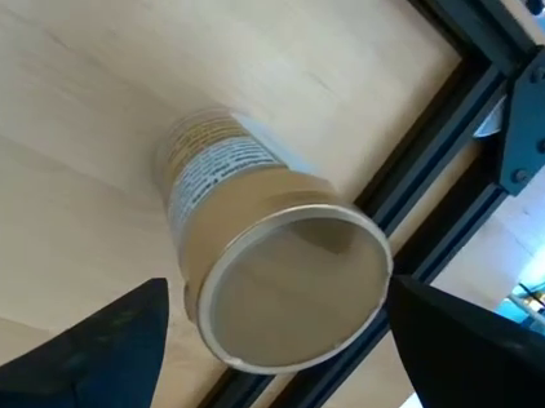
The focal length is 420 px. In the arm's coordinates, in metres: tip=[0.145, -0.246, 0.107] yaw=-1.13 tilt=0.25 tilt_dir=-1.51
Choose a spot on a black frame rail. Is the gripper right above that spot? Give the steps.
Black frame rail: pixel (509, 69)
Where the gripper would land: (261, 279)
Offset right in the picture ≈ 0.154 m
Offset up in the picture ≈ 0.047 m
Picture right, in the arm's axes = (cos(yaw), sin(yaw)) = (cos(-1.13), sin(-1.13)) = (0.427, -0.904)
Picture up, in the arm's axes = (-sin(yaw), cos(yaw)) = (0.904, 0.427)
Move = offset right × picture right + offset up × picture up = 0.154 × (0.427, -0.904) + 0.047 × (0.904, 0.427) = (0.108, -0.119) m
Goal = tip + move = (0.145, -0.246) + (0.108, -0.119) = (0.253, -0.365) m
Distance to move = √(0.108² + (-0.119)²) = 0.161 m
Lined up (within 0.02 m)? 0.161 ≥ 0.02, so no
